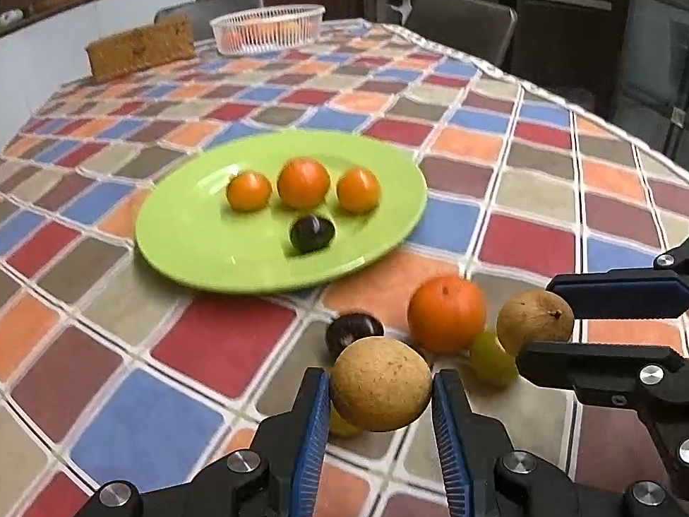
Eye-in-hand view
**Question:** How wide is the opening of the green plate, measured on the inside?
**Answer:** 19.4 cm.

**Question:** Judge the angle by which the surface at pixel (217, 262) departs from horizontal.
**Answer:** 19 deg.

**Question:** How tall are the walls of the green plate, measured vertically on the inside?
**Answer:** 1.6 cm.

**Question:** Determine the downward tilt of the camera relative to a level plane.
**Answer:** 39 deg.

